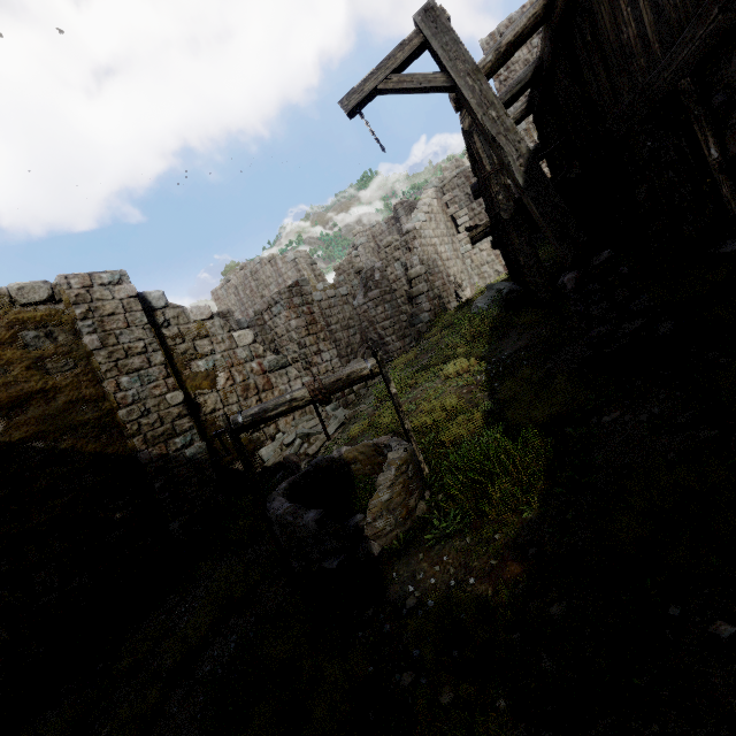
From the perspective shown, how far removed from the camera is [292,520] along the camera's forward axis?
3.98 meters

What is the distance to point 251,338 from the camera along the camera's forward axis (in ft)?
35.4

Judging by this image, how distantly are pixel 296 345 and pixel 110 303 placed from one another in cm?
512

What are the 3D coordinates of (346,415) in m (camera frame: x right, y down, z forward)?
(-0.61, 1.36, 10.50)

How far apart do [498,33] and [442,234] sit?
9.60m

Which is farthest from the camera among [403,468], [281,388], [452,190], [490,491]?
[452,190]

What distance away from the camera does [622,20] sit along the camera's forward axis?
537cm

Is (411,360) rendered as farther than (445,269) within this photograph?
No

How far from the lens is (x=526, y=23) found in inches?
285

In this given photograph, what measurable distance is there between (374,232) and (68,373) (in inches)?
1097

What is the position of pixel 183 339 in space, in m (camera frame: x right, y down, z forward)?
(-4.67, -0.71, 9.32)

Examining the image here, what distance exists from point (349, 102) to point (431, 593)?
558 cm

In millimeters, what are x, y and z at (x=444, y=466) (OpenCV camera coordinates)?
(996, 1281, 4793)

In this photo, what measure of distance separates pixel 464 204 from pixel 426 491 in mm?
21941

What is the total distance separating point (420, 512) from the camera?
13.8 ft

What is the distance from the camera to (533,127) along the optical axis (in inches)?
731

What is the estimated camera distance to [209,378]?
9555 millimetres

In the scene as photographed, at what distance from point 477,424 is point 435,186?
851 inches

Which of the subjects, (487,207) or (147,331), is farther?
(487,207)

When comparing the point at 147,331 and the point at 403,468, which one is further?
the point at 147,331

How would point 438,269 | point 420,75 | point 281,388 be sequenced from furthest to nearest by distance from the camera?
1. point 438,269
2. point 281,388
3. point 420,75

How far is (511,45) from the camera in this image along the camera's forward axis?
741cm

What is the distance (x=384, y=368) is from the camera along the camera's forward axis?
4.79 metres
